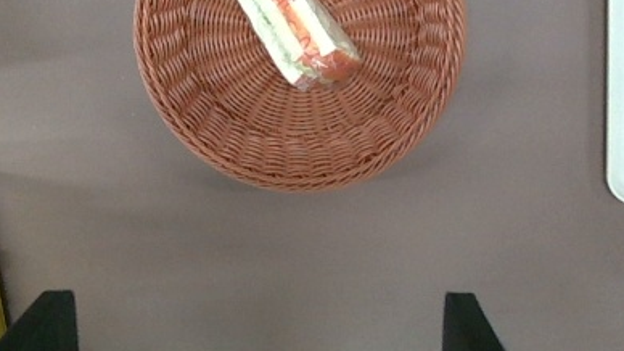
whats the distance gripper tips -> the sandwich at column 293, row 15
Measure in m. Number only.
0.354
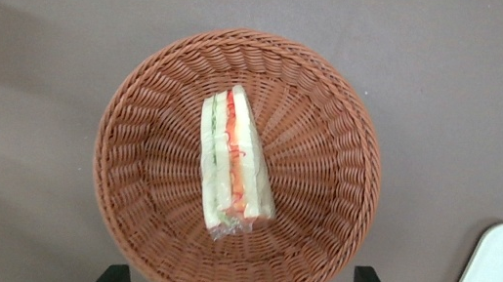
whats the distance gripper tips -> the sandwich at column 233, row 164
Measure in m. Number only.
0.175
